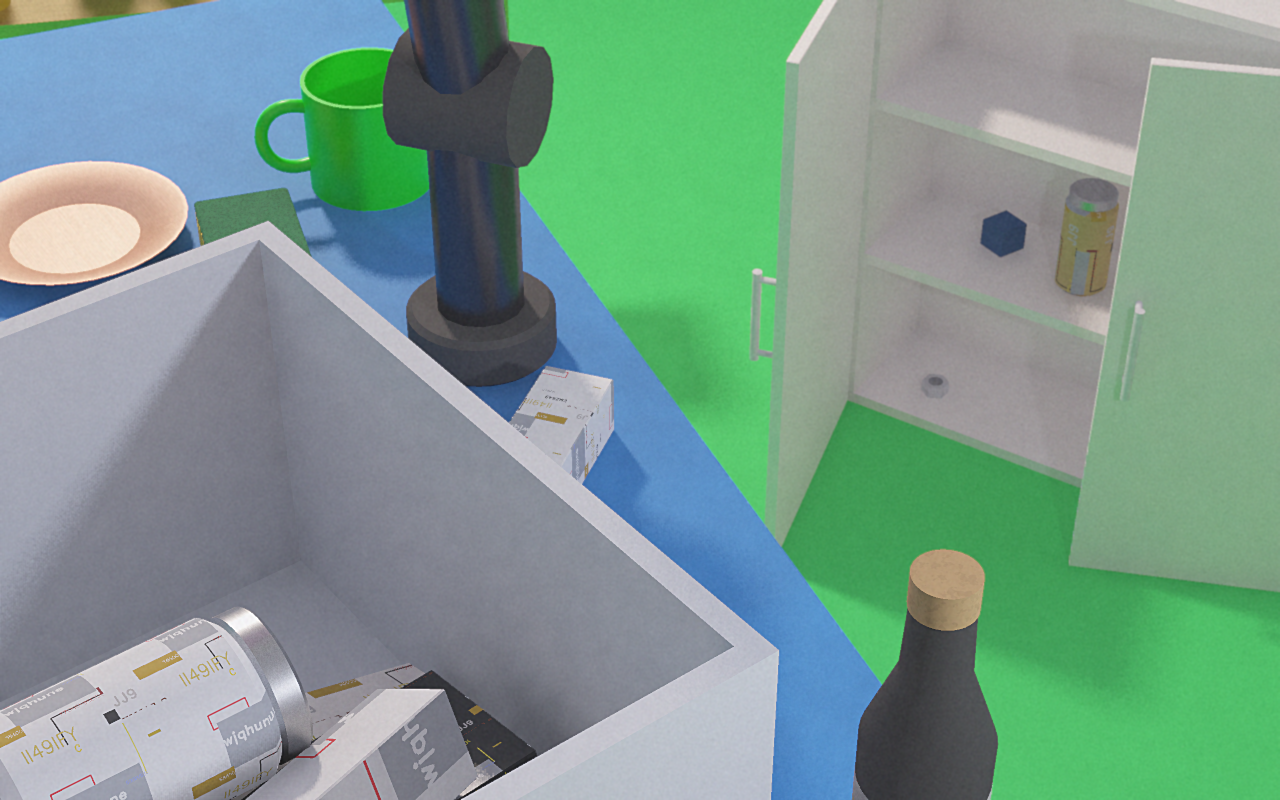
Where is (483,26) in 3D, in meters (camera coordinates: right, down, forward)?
(-0.089, -0.212, 1.190)

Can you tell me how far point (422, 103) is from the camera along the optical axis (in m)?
1.226

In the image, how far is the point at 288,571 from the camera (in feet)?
3.893

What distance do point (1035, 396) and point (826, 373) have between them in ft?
1.142

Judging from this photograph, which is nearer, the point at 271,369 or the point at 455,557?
the point at 455,557

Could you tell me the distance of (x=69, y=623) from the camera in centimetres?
110.8

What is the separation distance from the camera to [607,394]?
4.152ft

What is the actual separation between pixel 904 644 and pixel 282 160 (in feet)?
2.564

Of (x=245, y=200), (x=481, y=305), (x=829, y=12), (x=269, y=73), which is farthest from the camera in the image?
(x=829, y=12)

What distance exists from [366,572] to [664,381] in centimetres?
180.4

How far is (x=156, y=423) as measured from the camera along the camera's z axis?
3.541 ft

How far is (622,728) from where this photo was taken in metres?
0.792

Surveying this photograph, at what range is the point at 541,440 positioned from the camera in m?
1.224

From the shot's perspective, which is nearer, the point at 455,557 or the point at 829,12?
the point at 455,557

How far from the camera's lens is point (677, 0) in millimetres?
3840

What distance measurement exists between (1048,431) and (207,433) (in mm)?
1859

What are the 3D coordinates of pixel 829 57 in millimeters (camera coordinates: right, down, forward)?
(210, -379, 2316)
